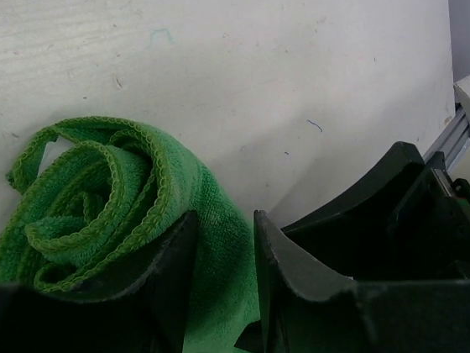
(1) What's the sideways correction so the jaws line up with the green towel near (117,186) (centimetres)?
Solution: 3.6 cm to the left
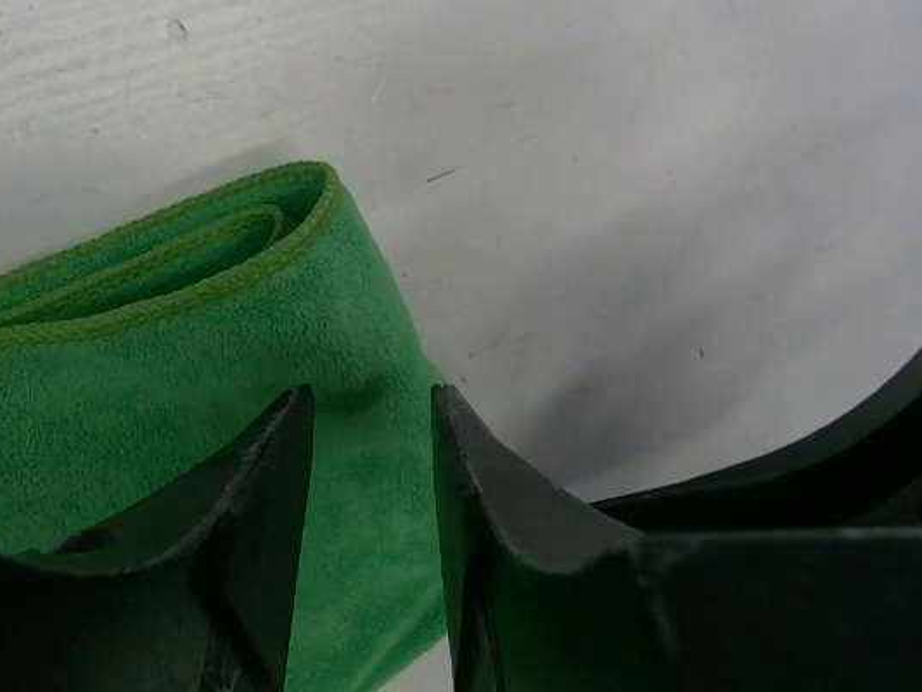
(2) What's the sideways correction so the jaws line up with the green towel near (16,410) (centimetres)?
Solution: 7.9 cm to the left
